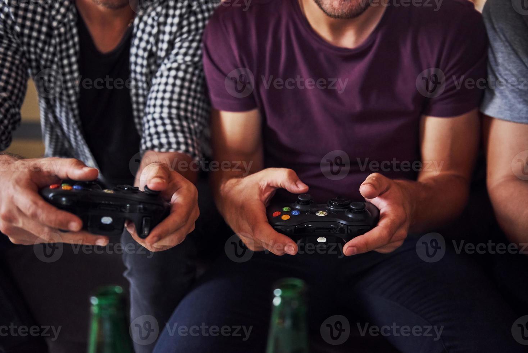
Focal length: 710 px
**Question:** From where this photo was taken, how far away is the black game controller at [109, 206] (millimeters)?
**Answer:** The picture puts the black game controller at [109, 206] at a depth of 778 mm.

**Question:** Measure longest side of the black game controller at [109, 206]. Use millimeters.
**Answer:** The actual length of the black game controller at [109, 206] is close to 140 mm.

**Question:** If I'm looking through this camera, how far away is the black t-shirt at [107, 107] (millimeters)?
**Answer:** The black t-shirt at [107, 107] is at a depth of 1134 mm.

